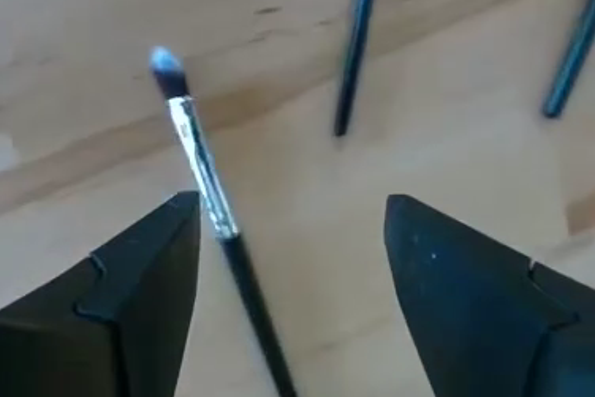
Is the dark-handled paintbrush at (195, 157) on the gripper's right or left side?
left

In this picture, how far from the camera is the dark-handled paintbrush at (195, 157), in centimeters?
13.9

